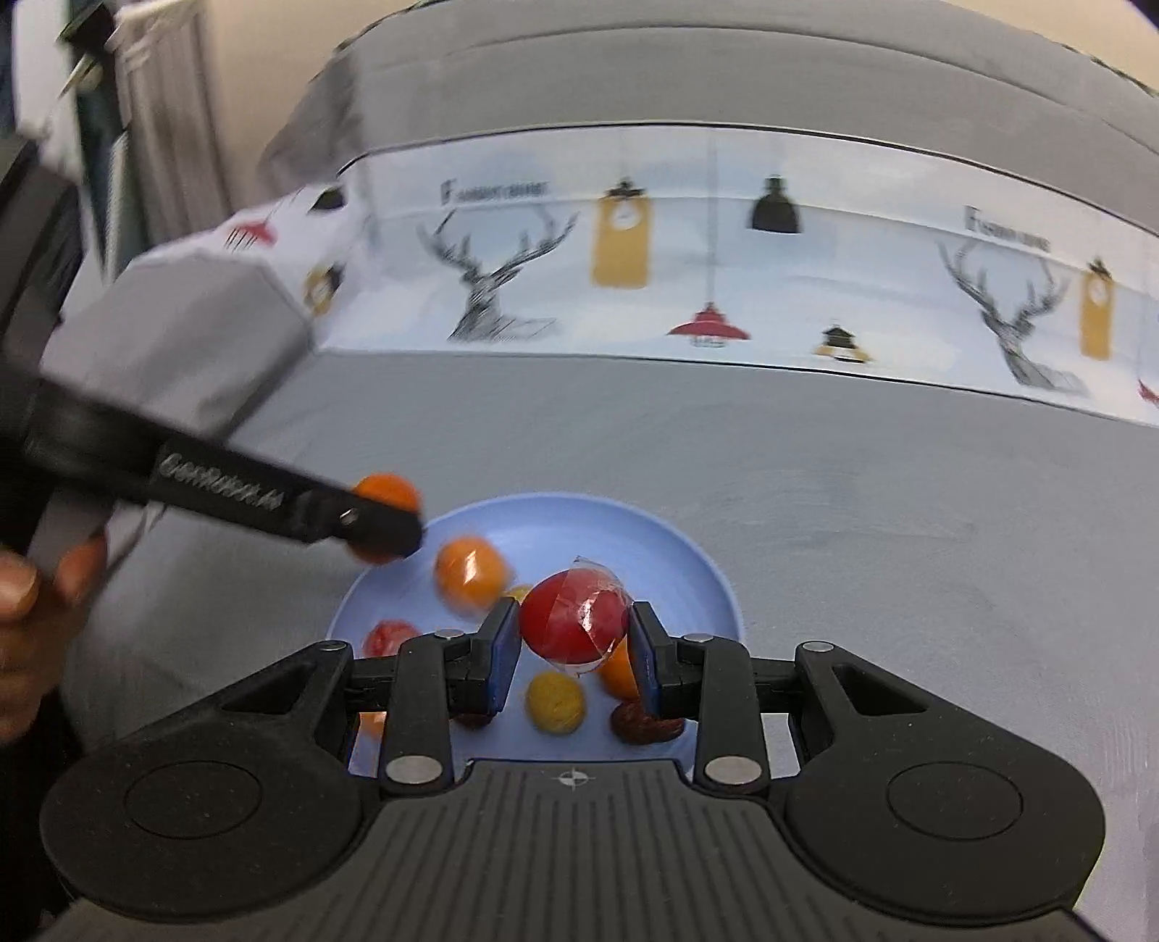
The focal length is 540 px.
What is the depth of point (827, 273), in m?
0.51
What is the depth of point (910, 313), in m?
0.50
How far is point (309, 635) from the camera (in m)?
0.27
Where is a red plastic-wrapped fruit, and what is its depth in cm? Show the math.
Location: (576, 616)
Endpoints: (541, 658), (610, 572)
Size in the image = √((610 - 541)² + (658 - 572)²) = 110 px
Real size ≈ 3.0 cm
Distance = focal length × real size / size in the image = 540 × 3.0 / 110 = 14.7 cm
